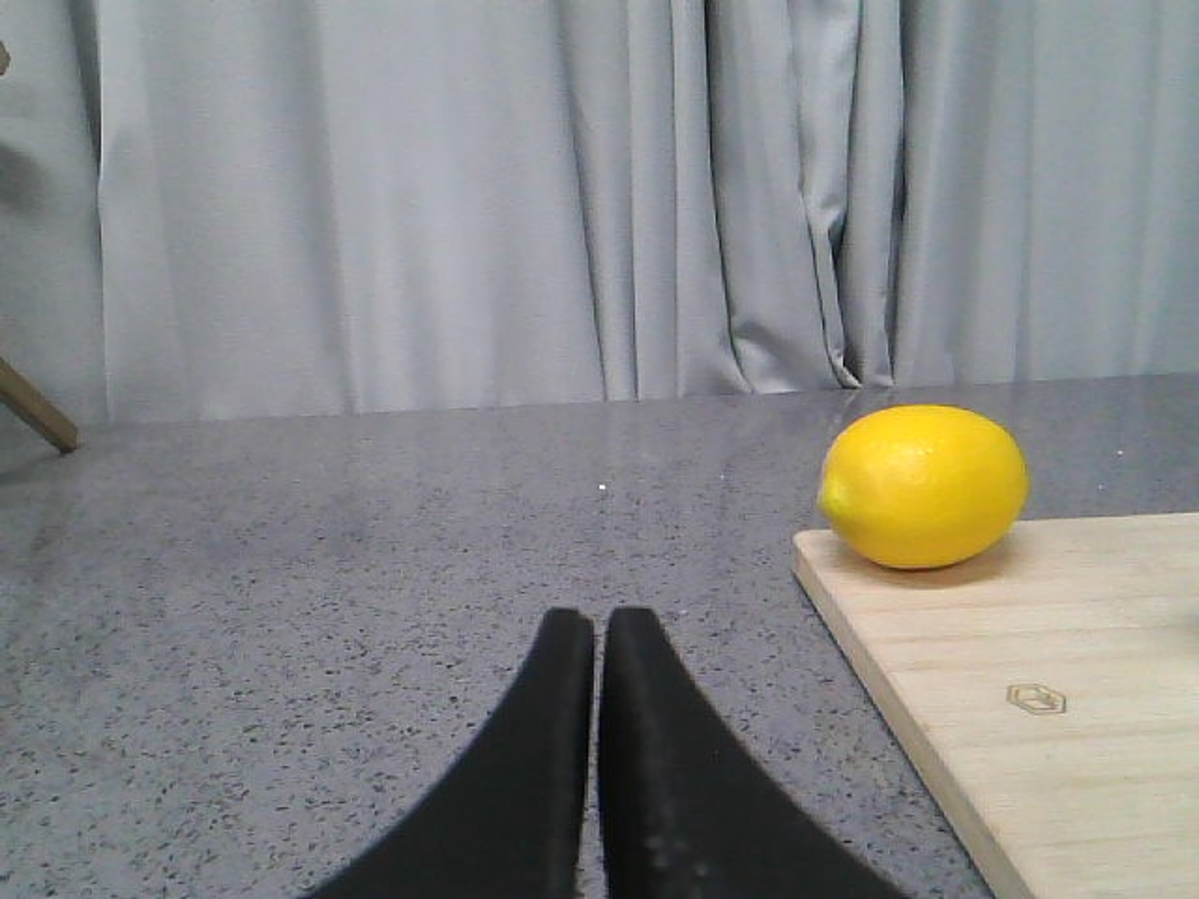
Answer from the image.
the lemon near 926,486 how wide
3.1 inches.
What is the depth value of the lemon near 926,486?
13.4 inches.
